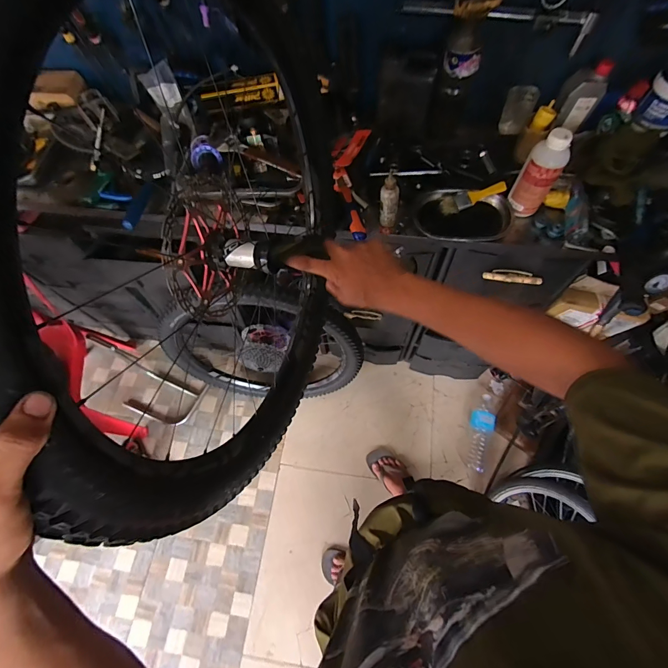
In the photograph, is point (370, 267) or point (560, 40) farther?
point (560, 40)

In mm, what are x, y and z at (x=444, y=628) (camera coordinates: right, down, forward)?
(75, 201, 237)

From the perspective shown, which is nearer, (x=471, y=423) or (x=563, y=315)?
(x=563, y=315)

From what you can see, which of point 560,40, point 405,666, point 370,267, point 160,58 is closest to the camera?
point 405,666

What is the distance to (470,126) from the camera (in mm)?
908

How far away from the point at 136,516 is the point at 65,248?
3.263 feet

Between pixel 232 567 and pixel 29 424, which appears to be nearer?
pixel 29 424

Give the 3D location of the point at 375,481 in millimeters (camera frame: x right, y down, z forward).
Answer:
(164, 572, 1353)

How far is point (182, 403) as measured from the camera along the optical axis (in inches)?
60.10

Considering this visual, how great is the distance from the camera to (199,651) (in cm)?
117.5

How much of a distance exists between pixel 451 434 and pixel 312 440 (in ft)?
1.867

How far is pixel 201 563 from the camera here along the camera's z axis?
4.199 feet

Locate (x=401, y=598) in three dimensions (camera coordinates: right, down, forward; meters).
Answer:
(0.064, 0.247, 0.327)

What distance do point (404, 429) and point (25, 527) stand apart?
1.357 metres

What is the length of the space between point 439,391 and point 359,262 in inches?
45.41

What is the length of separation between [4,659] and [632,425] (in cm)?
45.9

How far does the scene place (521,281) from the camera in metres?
0.851

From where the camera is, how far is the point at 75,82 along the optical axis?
0.956 meters

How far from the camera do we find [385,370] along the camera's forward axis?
1.537 m

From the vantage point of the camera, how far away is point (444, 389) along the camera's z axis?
4.891 feet

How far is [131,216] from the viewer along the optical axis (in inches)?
33.93

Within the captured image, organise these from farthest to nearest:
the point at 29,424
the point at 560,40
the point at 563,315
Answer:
the point at 563,315
the point at 560,40
the point at 29,424

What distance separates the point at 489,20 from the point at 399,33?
18.9 cm
